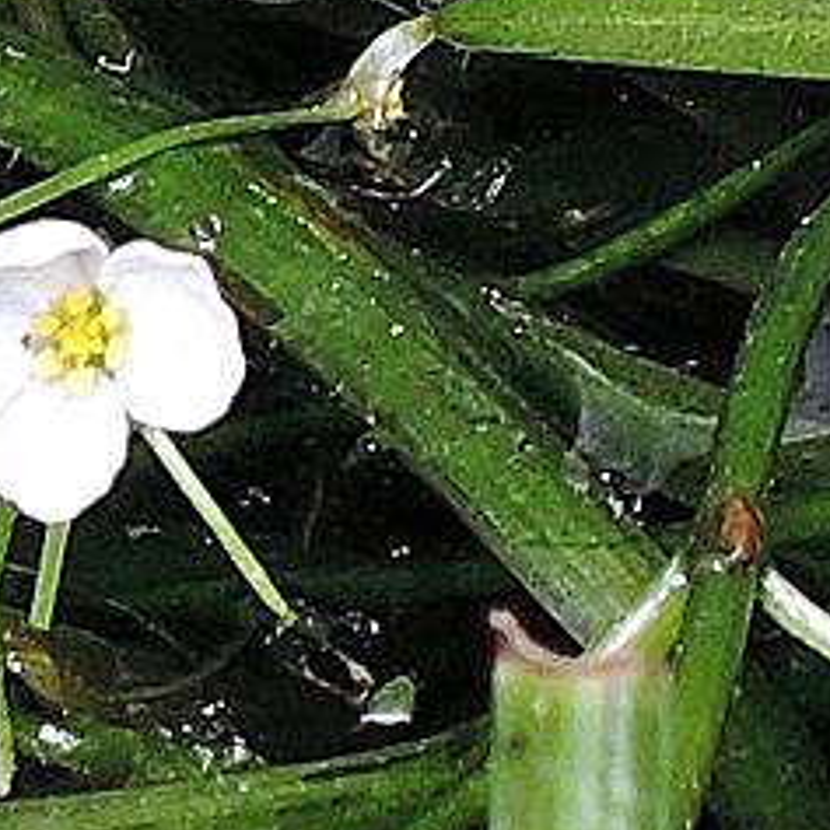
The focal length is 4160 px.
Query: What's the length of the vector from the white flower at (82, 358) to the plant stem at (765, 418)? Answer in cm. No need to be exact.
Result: 5cm
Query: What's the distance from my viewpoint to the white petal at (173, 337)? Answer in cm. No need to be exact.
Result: 27cm
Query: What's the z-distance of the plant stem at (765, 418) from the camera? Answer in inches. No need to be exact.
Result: 11in
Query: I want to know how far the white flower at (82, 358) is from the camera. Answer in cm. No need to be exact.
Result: 27cm
